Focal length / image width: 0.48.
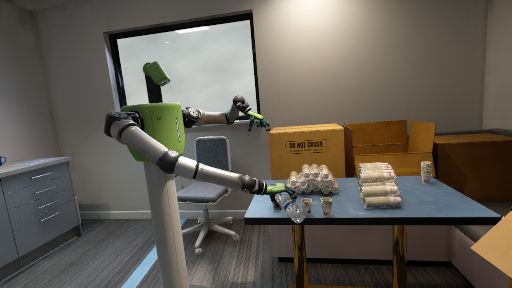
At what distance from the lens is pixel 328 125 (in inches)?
81.54

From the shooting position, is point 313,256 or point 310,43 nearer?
point 313,256

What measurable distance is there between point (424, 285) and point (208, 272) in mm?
1541

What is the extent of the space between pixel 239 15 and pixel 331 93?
4.176 feet

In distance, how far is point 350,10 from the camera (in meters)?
2.427

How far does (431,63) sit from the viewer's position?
238.2cm

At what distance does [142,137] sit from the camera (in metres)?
1.062

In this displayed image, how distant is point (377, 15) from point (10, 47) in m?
3.823

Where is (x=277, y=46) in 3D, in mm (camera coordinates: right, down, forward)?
(220, -996, 2593)

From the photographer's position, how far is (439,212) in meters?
1.107

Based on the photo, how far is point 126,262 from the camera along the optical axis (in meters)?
2.255

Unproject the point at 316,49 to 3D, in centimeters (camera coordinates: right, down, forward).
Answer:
(60.4, -94.4, 253.4)

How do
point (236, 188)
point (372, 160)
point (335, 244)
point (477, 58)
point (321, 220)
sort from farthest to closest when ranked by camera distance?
point (477, 58), point (335, 244), point (372, 160), point (321, 220), point (236, 188)

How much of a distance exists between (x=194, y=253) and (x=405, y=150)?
6.719ft

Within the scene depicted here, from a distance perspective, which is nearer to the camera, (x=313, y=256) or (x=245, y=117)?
(x=313, y=256)

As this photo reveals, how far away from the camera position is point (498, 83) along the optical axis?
2.170 metres

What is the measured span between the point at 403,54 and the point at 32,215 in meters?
3.762

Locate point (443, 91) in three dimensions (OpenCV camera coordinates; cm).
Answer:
(177.5, -49.7, 240.2)

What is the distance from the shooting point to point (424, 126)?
72.76 inches

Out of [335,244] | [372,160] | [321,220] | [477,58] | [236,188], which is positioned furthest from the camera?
[477,58]

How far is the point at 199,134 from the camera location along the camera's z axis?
2.888m

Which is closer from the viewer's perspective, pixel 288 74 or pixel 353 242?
pixel 353 242

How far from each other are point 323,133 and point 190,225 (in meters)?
1.907
